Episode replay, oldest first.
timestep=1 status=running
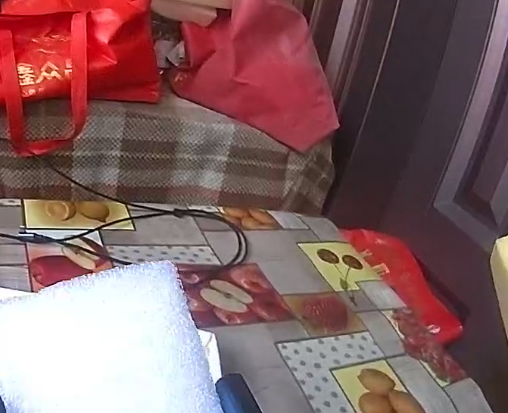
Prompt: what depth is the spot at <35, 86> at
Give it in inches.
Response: 25.5

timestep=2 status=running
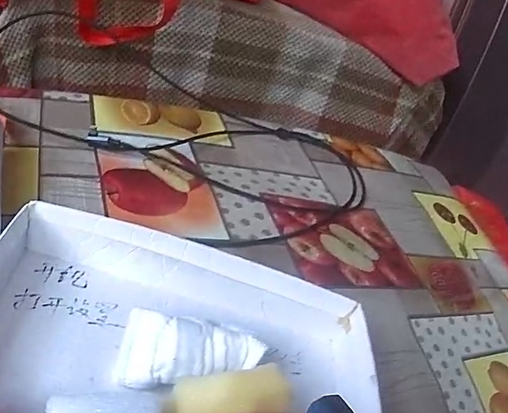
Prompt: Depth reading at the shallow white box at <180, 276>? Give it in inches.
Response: 12.6

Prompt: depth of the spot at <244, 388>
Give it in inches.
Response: 8.5

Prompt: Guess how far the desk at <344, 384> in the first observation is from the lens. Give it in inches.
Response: 20.5

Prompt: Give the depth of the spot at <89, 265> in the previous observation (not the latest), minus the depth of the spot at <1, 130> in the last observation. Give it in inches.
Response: 7.9

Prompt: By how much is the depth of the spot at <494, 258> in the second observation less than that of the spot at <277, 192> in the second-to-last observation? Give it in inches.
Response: 12.6

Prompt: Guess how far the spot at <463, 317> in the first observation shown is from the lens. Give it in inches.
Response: 35.8

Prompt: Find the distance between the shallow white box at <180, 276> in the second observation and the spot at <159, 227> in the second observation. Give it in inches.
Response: 2.8

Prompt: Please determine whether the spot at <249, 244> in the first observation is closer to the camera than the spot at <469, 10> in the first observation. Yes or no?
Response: yes

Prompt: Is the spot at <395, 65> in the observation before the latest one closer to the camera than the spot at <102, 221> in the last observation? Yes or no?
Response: no

